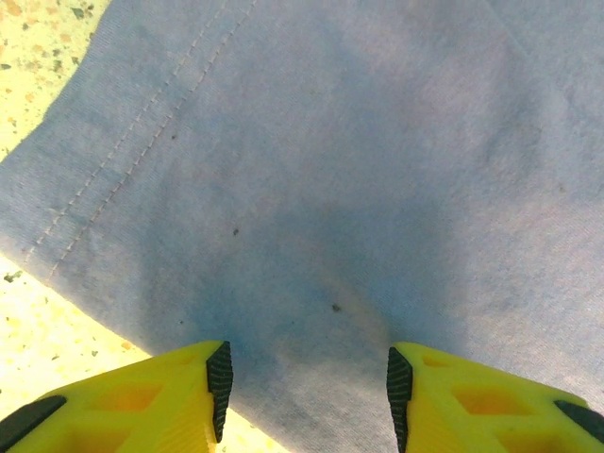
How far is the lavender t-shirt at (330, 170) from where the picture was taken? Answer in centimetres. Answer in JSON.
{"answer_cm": 10.1}
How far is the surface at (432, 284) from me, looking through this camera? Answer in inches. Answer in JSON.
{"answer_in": 4.0}
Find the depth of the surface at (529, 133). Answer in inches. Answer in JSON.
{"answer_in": 3.8}
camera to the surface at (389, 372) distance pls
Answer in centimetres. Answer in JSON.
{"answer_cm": 9.2}
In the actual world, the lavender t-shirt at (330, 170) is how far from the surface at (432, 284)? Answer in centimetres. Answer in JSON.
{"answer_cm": 4.3}
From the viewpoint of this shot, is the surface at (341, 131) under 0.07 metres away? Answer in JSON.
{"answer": false}
